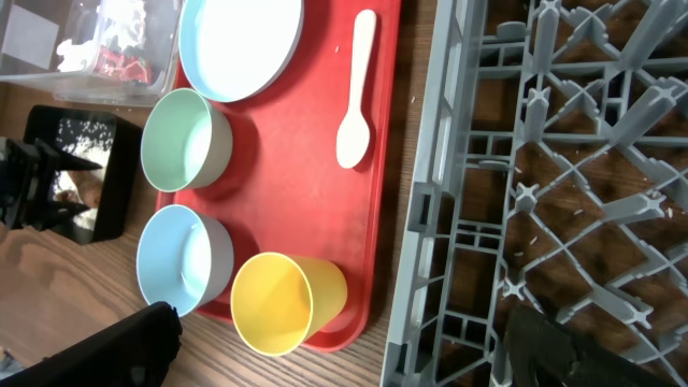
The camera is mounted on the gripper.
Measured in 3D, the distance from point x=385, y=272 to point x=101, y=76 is 40.7 centimeters.
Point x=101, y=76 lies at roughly 42.0 centimeters from the camera.
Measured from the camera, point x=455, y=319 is 27.2 centimeters away.
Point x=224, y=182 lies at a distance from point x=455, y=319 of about 29.0 centimeters.
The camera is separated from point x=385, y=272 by 31.2 centimeters.
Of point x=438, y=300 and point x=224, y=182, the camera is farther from point x=224, y=182.
